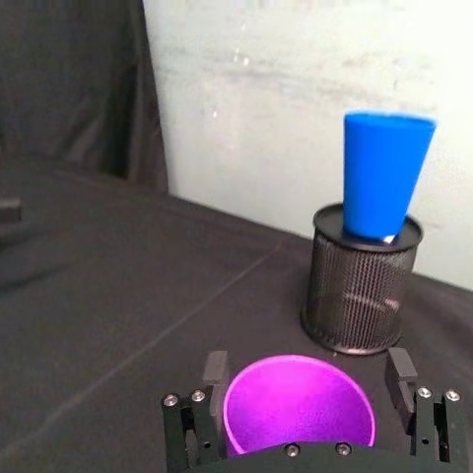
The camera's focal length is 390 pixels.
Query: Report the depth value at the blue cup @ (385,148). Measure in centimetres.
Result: 24.9
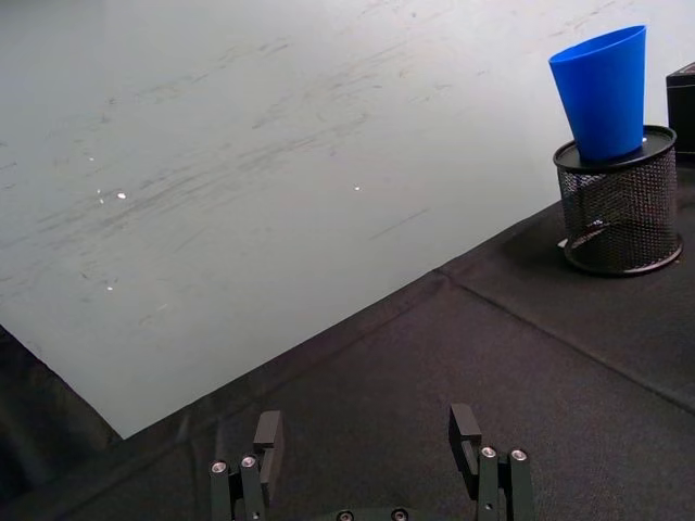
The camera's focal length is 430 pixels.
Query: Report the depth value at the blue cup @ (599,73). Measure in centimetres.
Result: 29.8
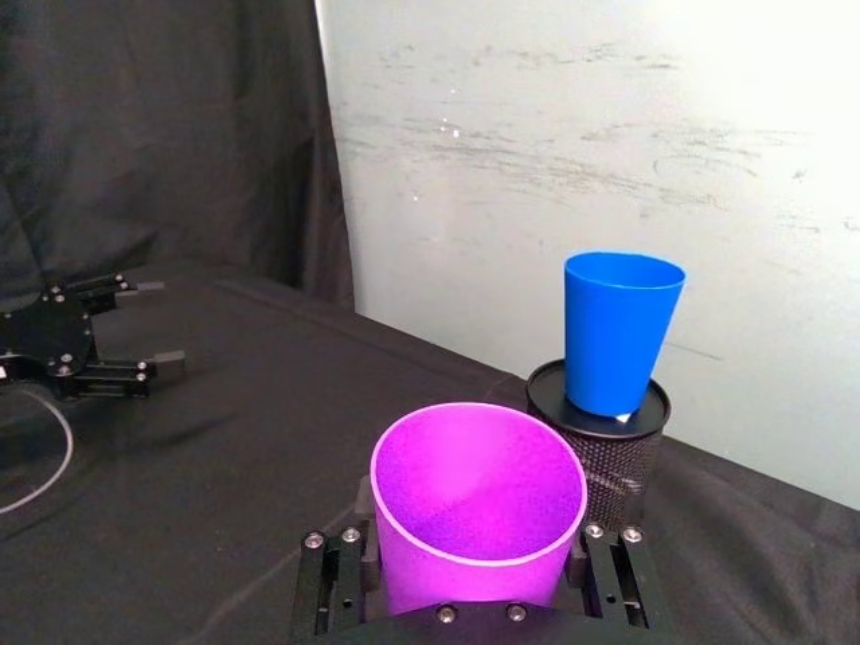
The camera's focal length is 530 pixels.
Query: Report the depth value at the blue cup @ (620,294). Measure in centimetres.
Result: 26.4
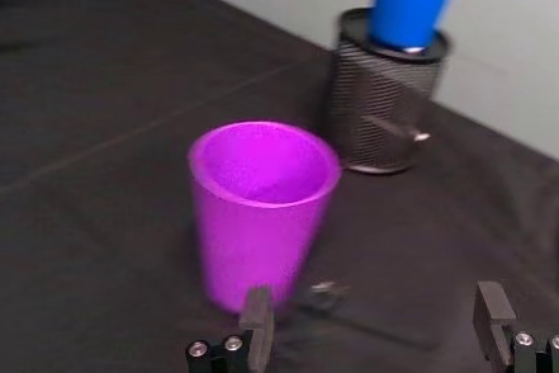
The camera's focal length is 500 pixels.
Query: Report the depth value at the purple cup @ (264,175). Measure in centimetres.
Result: 26.3
